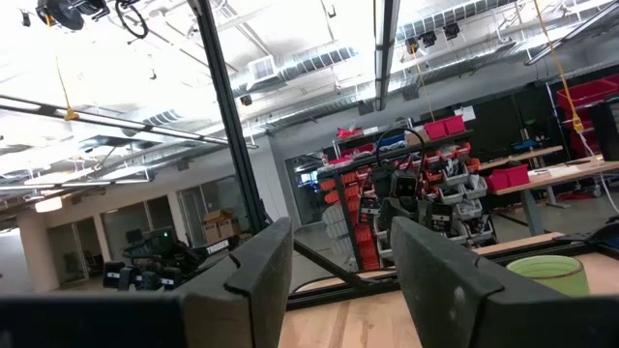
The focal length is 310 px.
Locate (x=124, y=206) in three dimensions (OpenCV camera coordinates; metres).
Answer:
(-2.934, 0.476, 4.881)

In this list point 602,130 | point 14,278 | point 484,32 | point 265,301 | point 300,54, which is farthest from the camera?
point 14,278

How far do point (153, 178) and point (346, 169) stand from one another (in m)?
3.562

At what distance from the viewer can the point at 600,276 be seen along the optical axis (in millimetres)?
562

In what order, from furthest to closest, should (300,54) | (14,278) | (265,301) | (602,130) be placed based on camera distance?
1. (14,278)
2. (300,54)
3. (602,130)
4. (265,301)

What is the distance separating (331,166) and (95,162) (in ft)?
12.663

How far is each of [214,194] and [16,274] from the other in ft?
9.545

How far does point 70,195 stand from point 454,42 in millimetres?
6008

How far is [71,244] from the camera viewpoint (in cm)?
474.3

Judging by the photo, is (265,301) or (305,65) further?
(305,65)

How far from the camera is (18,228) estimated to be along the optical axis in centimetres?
462.5

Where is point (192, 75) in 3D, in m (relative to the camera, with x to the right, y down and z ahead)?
(-1.316, -1.112, 3.466)

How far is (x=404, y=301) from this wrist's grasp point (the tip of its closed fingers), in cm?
65.2

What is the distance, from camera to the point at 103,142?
408.1 cm

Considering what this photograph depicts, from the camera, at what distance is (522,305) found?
5.0 centimetres

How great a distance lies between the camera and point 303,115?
480.5cm

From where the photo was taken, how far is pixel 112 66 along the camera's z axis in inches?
114.15

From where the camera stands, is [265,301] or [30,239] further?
[30,239]

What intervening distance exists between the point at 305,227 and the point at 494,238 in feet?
9.772

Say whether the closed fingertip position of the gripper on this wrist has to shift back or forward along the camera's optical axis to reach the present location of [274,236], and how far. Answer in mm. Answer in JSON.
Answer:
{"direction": "back", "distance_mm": 22}

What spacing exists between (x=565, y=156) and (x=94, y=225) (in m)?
6.458

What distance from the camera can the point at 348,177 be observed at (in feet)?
9.070

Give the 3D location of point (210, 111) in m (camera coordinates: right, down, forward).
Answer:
(-1.321, -0.841, 4.089)

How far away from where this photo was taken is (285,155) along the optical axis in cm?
502.4

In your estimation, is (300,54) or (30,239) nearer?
(300,54)

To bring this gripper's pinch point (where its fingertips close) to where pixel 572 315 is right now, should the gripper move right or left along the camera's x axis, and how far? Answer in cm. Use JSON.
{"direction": "right", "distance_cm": 2.4}

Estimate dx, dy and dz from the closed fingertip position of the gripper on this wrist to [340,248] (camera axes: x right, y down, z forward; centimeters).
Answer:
(25.5, 63.9, 271.9)
